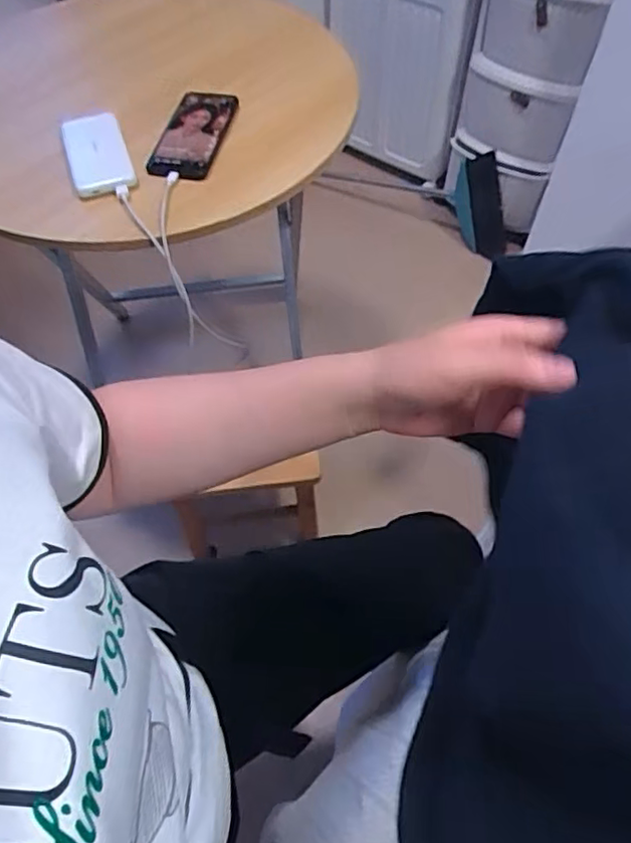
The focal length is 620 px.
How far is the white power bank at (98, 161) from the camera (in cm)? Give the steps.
Edge pixels: (88, 116), (107, 194)
Actual size ~ 9.7 cm
Size in the image = sqrt((107 - 88)**2 + (194 - 116)**2) = 80 px
Distance from the camera = focal length * actual size / size in the image = 620 * 9.7 / 80 = 75.2 cm
